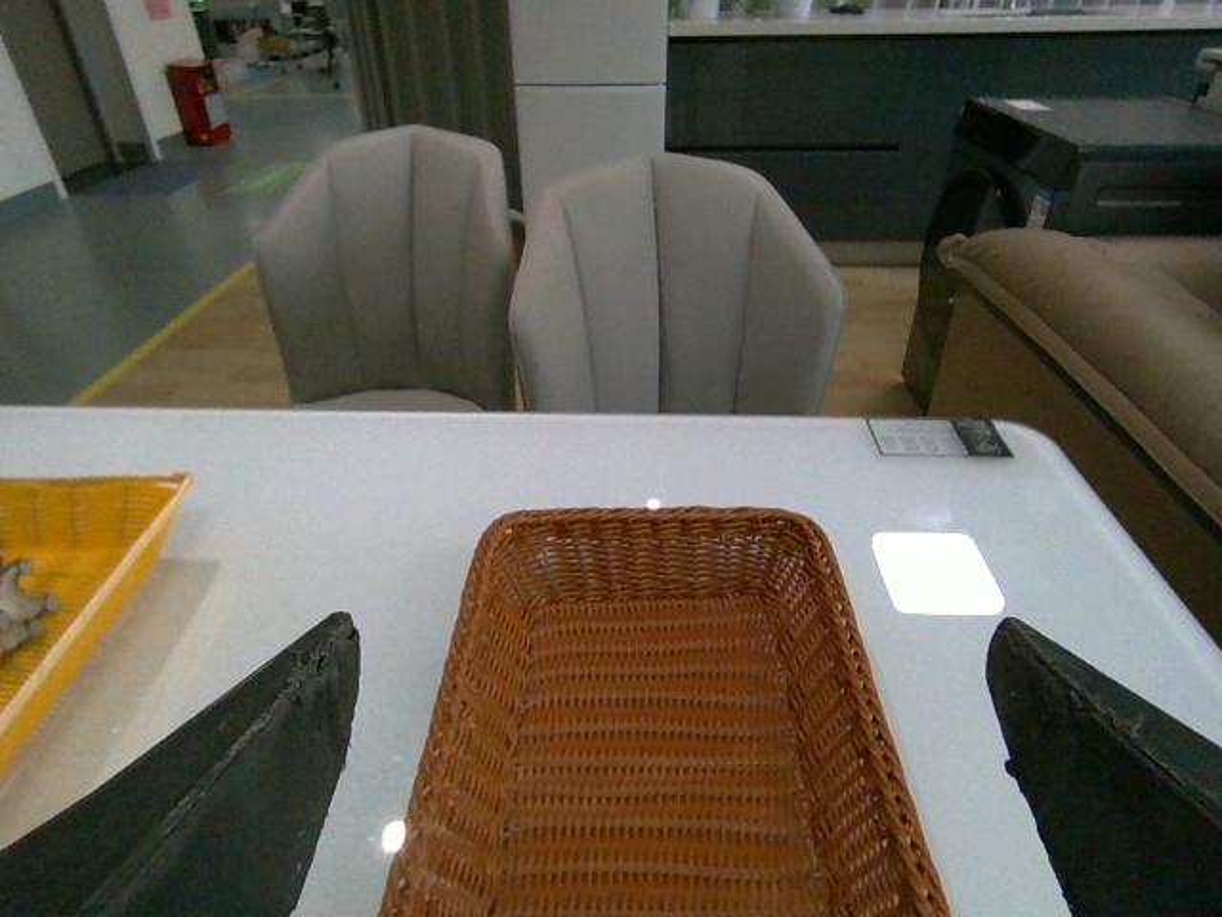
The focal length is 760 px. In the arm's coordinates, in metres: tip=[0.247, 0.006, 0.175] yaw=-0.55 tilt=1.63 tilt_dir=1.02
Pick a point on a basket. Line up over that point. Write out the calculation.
Basket: at (659, 736)
Where the gripper would land: below the picture
Gap right in the picture ≈ 0.012 m
Gap up in the picture ≈ 0.263 m
Picture right, in the arm's axes = (cos(yaw), sin(yaw)) = (cos(-0.55), sin(-0.55)) = (0.853, -0.523)
Picture up, in the arm's axes = (-sin(yaw), cos(yaw)) = (0.523, 0.853)
Move = gap right · picture right + gap up · picture up = 0.012 · (0.853, -0.523) + 0.263 · (0.523, 0.853) = (0.148, 0.218) m
Goal = tip + move = (0.247, 0.006) + (0.148, 0.218) = (0.395, 0.224) m
Distance to move = √(0.148² + 0.218²) = 0.263 m
Lined up before moving (within 0.02 m)? 0.263 ≥ 0.02, so no
